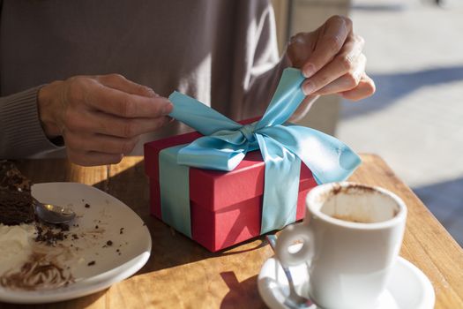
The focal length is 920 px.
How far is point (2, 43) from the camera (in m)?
1.103
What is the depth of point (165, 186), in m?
0.857
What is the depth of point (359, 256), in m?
0.715
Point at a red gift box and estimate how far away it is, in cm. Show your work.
Position in the image: (220, 195)
Edges: (146, 174), (303, 214)
Size in pixels = √((303 − 146)² + (214 − 174)²) = 162 px
True size ≈ 14.5 cm
Depth = focal length × true size / size in pixels = 920 × 14.5 / 162 = 82.3 cm
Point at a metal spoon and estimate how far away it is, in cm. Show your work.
Position in the image: (53, 213)
Edges: (33, 207), (73, 218)
Size in pixels = √((73 − 33)² + (218 − 207)²) = 41 px
True size ≈ 3.8 cm
Depth = focal length × true size / size in pixels = 920 × 3.8 / 41 = 85.3 cm
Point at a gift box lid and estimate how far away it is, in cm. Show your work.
Position in the image: (219, 181)
Edges: (145, 162), (312, 186)
Size in pixels = √((312 − 145)² + (186 − 162)²) = 169 px
True size ≈ 15.0 cm
Depth = focal length × true size / size in pixels = 920 × 15.0 / 169 = 81.7 cm
